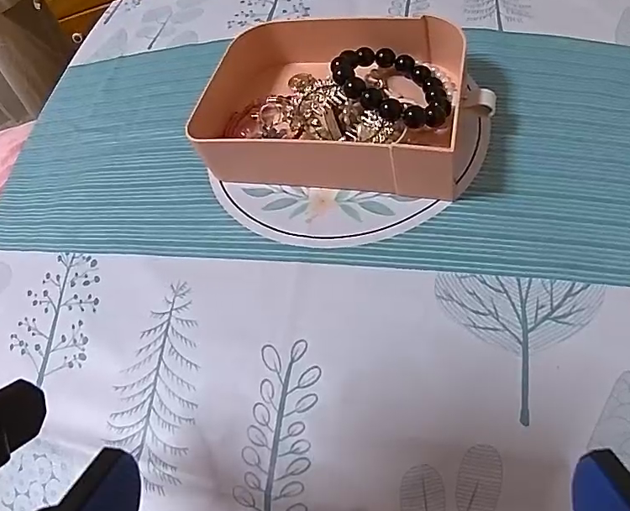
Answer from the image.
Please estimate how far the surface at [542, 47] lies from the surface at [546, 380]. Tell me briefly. Just about 273 mm.
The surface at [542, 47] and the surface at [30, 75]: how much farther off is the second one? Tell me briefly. Approximately 852 mm.
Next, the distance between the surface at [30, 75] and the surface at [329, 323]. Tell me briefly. roughly 1348 mm
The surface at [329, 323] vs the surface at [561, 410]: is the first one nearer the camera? No
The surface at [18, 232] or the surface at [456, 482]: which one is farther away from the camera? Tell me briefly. The farther one is the surface at [18, 232].
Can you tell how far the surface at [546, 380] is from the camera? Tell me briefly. 245 mm, roughly.
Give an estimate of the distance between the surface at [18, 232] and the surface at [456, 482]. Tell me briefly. ~394 mm
